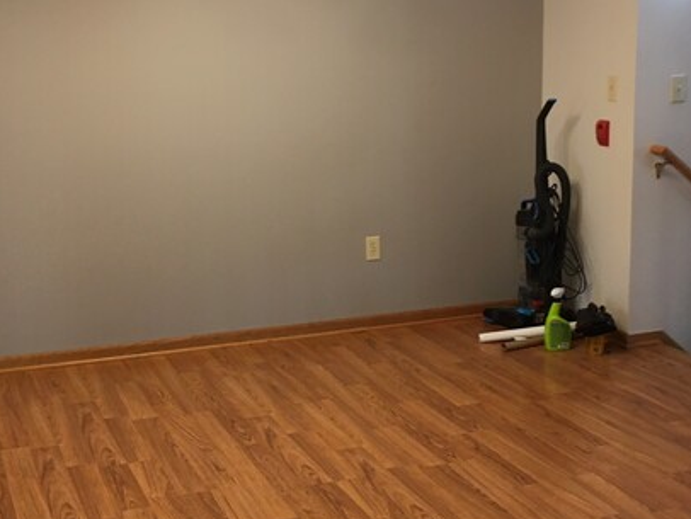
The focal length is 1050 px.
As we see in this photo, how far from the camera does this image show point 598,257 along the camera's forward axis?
5068mm

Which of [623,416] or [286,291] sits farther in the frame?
[286,291]

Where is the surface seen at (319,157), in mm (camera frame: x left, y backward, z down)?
(127, -4990, -484)

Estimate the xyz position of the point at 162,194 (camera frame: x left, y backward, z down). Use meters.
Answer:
(0.83, -4.74, -0.29)

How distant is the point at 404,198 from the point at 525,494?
6.90ft

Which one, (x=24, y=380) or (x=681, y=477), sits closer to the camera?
(x=681, y=477)

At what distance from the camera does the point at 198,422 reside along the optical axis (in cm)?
403

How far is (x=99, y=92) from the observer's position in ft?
15.0

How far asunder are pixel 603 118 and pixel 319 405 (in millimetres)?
1905

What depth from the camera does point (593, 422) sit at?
4009 millimetres

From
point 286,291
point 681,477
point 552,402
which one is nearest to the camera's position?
point 681,477

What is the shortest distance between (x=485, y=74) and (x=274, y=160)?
3.80 feet

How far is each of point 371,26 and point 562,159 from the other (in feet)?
3.82

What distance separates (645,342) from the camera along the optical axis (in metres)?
4.93

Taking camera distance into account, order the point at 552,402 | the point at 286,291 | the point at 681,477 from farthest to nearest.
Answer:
the point at 286,291
the point at 552,402
the point at 681,477

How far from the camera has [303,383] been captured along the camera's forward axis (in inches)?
176

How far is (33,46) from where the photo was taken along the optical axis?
4423 millimetres

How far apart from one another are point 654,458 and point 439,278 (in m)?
1.86

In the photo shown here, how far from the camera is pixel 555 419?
13.3 feet

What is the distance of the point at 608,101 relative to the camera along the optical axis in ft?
15.9

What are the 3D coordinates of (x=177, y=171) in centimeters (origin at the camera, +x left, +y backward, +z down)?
(76, -475, -40)

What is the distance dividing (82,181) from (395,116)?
1.53 metres
